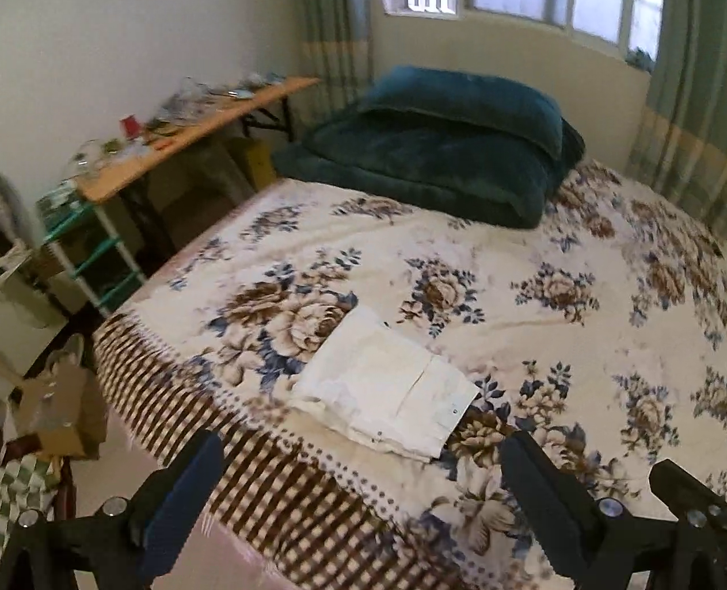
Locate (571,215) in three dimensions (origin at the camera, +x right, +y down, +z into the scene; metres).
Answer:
(0.600, -0.242, 0.885)

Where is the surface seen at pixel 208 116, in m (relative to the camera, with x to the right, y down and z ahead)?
(-0.596, -0.713, 1.165)

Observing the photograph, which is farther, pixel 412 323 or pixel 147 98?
pixel 147 98

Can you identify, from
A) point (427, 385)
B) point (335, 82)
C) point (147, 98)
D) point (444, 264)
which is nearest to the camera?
point (427, 385)

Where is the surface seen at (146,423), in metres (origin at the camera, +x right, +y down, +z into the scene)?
(-0.416, 0.237, 0.552)

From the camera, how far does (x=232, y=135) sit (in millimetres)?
1716

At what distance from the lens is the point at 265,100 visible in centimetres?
122.2

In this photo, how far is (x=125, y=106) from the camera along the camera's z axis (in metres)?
1.097

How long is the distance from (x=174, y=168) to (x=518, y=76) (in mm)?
1669

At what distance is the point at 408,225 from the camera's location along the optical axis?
2.877 feet

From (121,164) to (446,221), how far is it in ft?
3.709

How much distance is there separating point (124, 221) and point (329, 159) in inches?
42.77

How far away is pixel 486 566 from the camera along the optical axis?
36.9 centimetres

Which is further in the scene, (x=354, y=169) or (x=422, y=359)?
(x=354, y=169)

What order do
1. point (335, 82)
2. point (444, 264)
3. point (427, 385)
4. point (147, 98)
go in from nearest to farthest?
point (427, 385) < point (444, 264) < point (147, 98) < point (335, 82)

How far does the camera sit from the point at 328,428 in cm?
52.8

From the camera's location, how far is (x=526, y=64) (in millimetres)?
1193

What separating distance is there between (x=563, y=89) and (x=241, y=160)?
151.4cm

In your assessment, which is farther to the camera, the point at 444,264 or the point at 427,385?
the point at 444,264

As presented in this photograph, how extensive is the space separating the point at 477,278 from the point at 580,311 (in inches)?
9.77

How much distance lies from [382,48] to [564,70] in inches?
36.55

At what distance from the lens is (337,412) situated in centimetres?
51.5

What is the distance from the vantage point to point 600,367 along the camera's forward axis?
1.901 feet
